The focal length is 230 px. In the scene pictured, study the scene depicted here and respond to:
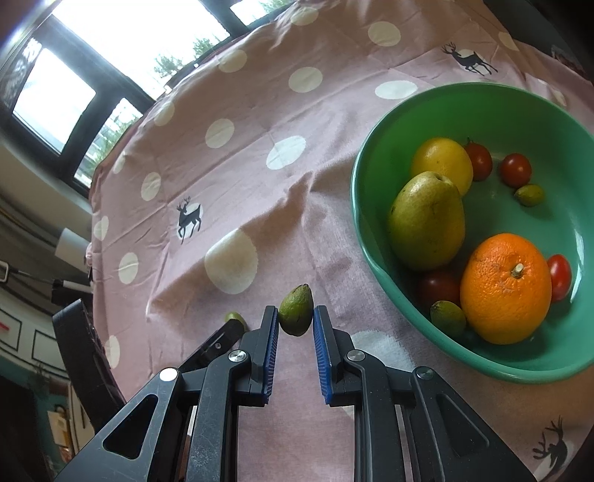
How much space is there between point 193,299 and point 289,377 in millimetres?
153

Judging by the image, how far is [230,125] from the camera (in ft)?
1.272

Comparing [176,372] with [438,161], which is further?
[438,161]

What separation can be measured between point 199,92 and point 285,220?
1.383ft

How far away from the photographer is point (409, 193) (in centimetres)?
11.5

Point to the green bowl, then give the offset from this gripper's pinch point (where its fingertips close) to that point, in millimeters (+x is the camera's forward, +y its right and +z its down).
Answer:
(371, 237), offset (-18, 37, -45)

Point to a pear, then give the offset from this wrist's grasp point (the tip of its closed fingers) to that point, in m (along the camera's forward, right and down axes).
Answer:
(426, 222), offset (-0.021, 0.070, -0.054)

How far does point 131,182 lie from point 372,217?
573mm

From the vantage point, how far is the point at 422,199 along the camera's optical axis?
10.9cm

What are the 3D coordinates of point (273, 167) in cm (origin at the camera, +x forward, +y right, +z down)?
(30.6, -3.1, -12.2)

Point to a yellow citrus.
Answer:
(441, 159)

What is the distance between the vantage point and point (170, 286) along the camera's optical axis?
26.7 cm

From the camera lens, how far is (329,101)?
31.4 cm

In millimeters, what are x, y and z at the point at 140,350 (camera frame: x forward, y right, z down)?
(299, -265, 165)

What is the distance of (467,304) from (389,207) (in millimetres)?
81

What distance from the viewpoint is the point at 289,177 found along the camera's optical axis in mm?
278

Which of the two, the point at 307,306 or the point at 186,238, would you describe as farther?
the point at 186,238

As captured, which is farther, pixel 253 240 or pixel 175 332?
pixel 175 332

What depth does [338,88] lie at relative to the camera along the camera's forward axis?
0.316 meters

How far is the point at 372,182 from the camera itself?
0.132m
